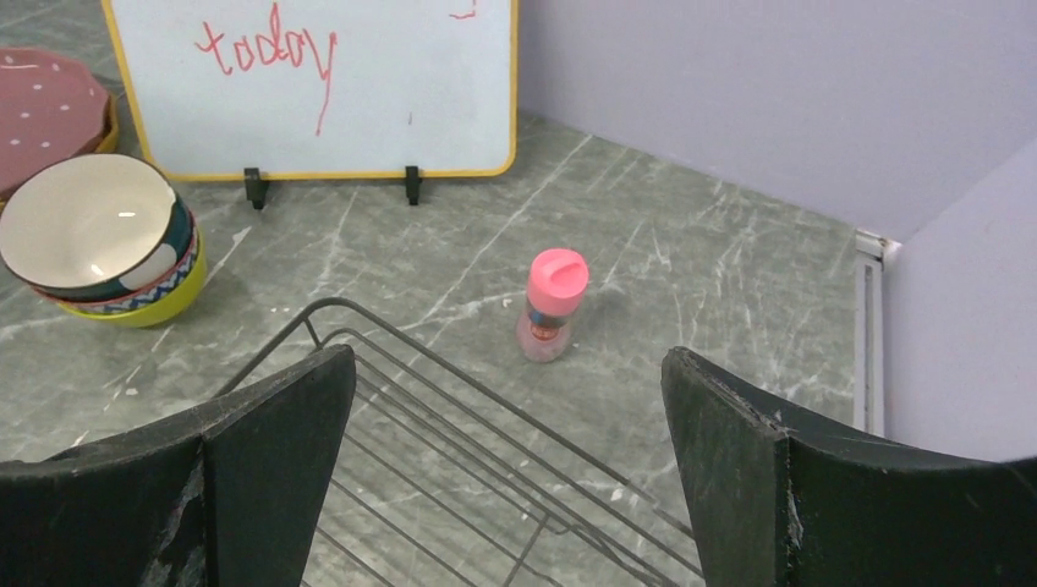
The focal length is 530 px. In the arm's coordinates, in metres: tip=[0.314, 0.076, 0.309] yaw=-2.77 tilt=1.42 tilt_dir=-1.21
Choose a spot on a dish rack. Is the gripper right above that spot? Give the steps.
Dish rack: at (459, 508)
Going straight down, the gripper lands at: (477, 521)
Offset right in the picture ≈ -0.013 m
Offset up in the picture ≈ 0.010 m
Picture right, in the arm's axes = (cos(yaw), sin(yaw)) = (cos(-2.77), sin(-2.77)) = (-0.932, -0.363)
Picture up, in the arm's axes = (-sin(yaw), cos(yaw)) = (0.363, -0.932)
Move = offset right × picture right + offset up × picture up = -0.013 × (-0.932, -0.363) + 0.010 × (0.363, -0.932) = (0.016, -0.005) m
Target = tip + move = (0.314, 0.076) + (0.016, -0.005) = (0.330, 0.071) m
Distance to move = √(0.016² + (-0.005)²) = 0.017 m
Lined up (within 0.02 m)? 0.017 < 0.02, so yes
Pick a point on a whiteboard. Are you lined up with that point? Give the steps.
Whiteboard: at (300, 88)
Going straight down, the gripper lands at: (477, 521)
Offset right in the picture ≈ -0.186 m
Offset up in the picture ≈ 0.352 m
Picture right, in the arm's axes = (cos(yaw), sin(yaw)) = (cos(-2.77), sin(-2.77)) = (-0.932, -0.363)
Picture up, in the arm's axes = (-sin(yaw), cos(yaw)) = (0.363, -0.932)
Move = offset right × picture right + offset up × picture up = -0.186 × (-0.932, -0.363) + 0.352 × (0.363, -0.932) = (0.301, -0.261) m
Target = tip + move = (0.314, 0.076) + (0.301, -0.261) = (0.615, -0.185) m
Distance to move = √(0.301² + (-0.261)²) = 0.398 m
Lined up (within 0.02 m)? 0.398 ≥ 0.02, so no
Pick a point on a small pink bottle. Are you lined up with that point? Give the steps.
Small pink bottle: at (559, 274)
Going straight down, the gripper lands at: (477, 521)
Offset right in the picture ≈ 0.046 m
Offset up in the picture ≈ 0.144 m
Picture right, in the arm's axes = (cos(yaw), sin(yaw)) = (cos(-2.77), sin(-2.77)) = (-0.932, -0.363)
Picture up, in the arm's axes = (-sin(yaw), cos(yaw)) = (0.363, -0.932)
Move = offset right × picture right + offset up × picture up = 0.046 × (-0.932, -0.363) + 0.144 × (0.363, -0.932) = (0.009, -0.151) m
Target = tip + move = (0.314, 0.076) + (0.009, -0.151) = (0.323, -0.075) m
Distance to move = √(0.009² + (-0.151)²) = 0.151 m
Lined up (within 0.02 m)? 0.151 ≥ 0.02, so no
